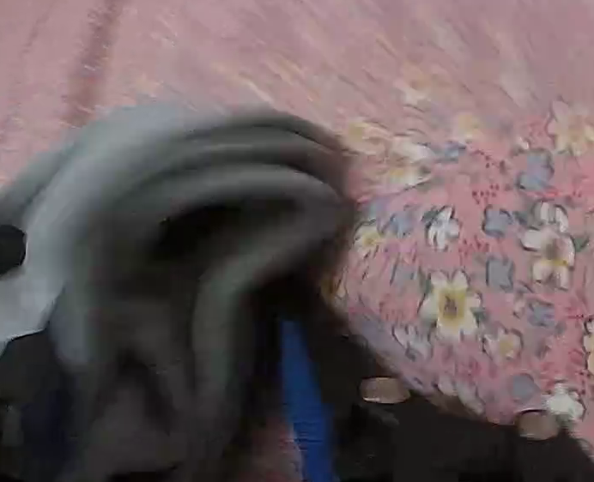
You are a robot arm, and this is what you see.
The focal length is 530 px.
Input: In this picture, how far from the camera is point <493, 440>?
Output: Approximately 78 mm.
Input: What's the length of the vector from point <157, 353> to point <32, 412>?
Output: I get 40 mm.
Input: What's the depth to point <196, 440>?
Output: It's about 124 mm away.
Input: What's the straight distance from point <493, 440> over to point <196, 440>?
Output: About 75 mm apart.
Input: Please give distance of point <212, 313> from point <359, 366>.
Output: I'd say 43 mm.
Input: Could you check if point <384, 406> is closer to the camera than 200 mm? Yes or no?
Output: Yes
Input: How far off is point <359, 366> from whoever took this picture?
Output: Looks like 95 mm.
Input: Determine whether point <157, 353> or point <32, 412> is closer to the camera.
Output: Should be point <32, 412>.
